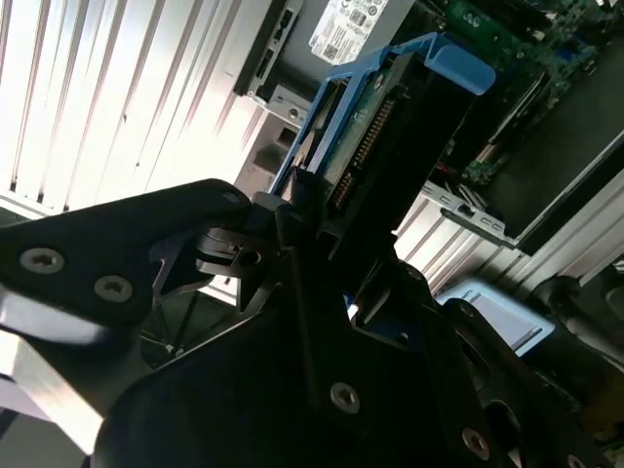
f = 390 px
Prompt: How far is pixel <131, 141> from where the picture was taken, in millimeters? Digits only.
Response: 544

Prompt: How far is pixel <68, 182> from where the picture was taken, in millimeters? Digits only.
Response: 579

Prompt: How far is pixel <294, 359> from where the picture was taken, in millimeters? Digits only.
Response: 74

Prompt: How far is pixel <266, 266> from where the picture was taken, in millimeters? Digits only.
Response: 114

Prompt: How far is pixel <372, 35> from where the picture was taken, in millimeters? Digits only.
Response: 329

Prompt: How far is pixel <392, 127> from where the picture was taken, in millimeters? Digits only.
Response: 112

